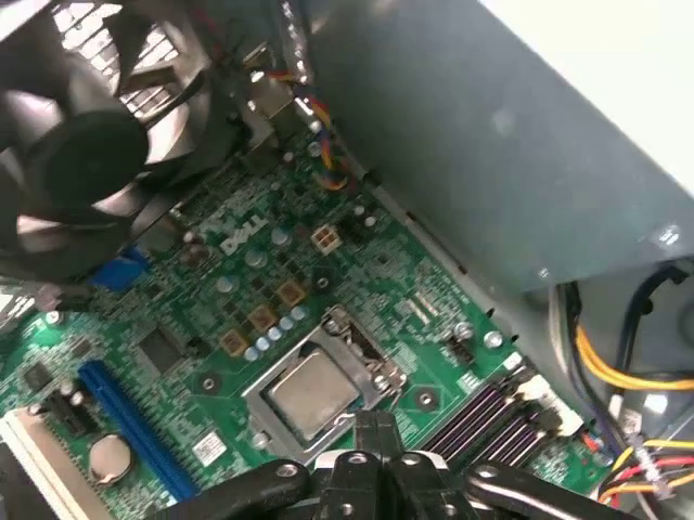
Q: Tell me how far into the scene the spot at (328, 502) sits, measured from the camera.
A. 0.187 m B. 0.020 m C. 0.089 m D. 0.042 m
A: C
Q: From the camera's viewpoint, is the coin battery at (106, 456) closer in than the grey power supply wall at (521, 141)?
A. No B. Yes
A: A
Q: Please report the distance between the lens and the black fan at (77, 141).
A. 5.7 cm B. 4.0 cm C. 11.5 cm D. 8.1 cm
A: C
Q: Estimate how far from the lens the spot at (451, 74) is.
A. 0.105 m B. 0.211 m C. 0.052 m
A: A
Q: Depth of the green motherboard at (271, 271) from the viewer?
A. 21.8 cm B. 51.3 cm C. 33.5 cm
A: A
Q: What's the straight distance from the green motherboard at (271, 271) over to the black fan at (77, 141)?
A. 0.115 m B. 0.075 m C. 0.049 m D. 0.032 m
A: A
